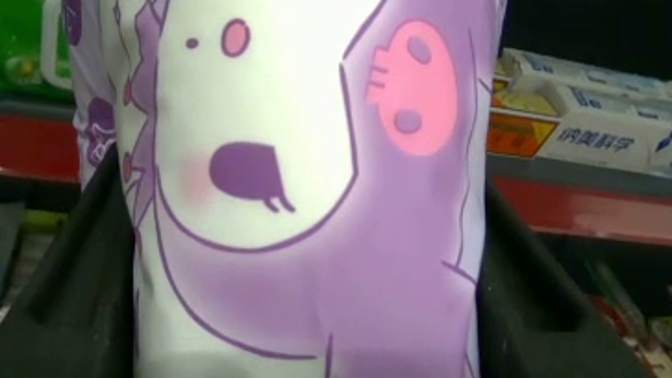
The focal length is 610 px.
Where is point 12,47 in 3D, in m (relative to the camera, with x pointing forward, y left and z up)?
(0.343, 0.198, 0.087)

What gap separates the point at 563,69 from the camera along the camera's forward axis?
0.57 metres

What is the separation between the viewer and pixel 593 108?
1.711 feet

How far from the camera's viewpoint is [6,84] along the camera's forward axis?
367mm

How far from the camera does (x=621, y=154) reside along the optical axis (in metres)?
0.55

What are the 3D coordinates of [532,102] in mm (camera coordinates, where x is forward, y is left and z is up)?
(515, -151, 68)

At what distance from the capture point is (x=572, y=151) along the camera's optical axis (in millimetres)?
536

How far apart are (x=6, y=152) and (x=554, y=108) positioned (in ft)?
1.36

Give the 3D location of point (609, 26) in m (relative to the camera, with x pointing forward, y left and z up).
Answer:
(0.841, -0.343, 0.208)

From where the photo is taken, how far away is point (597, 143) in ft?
1.77

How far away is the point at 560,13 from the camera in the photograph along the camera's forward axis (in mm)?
807

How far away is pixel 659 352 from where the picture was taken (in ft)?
3.46

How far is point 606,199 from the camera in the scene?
21.42 inches
